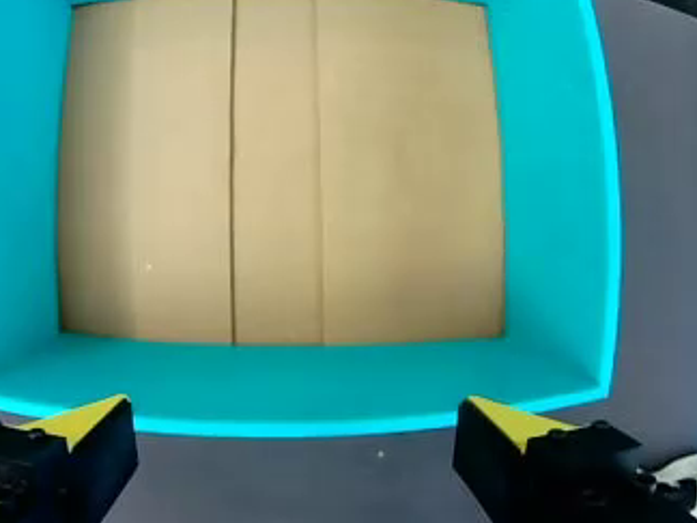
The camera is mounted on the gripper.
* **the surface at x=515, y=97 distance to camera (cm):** 31.3
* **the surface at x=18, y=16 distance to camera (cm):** 21.8
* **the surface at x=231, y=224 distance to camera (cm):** 32.3
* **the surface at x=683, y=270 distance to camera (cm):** 38.3
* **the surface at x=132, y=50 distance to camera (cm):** 30.3
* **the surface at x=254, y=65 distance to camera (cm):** 31.6
